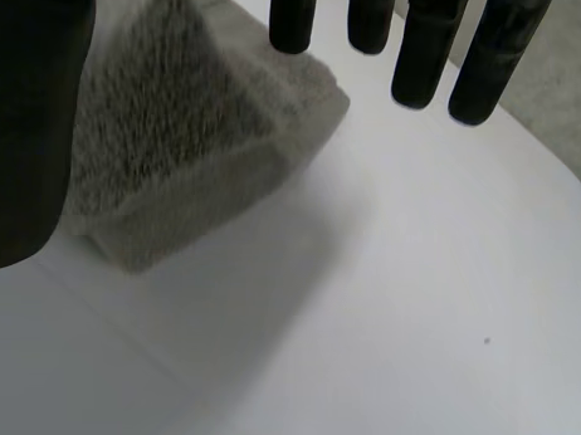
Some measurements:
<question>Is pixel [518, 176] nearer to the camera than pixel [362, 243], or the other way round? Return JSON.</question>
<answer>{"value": "pixel [362, 243]"}</answer>
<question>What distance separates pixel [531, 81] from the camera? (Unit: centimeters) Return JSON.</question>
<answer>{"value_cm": 57.0}</answer>
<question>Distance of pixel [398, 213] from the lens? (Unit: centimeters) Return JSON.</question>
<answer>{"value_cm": 27.5}</answer>
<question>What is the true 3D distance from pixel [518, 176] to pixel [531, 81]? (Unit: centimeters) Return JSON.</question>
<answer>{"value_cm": 18.5}</answer>
